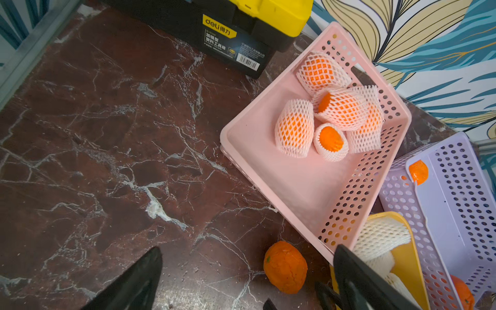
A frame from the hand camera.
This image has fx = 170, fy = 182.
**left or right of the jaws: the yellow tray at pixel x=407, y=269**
Right

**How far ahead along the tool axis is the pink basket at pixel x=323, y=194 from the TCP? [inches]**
About 8.8 in

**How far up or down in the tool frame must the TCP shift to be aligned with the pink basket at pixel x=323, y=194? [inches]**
Down by 5.6 in

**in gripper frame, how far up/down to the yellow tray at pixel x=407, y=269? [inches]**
Down by 9.8 in

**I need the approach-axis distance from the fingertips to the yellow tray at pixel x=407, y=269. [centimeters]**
About 14.2 cm

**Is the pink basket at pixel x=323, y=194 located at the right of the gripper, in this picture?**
Yes

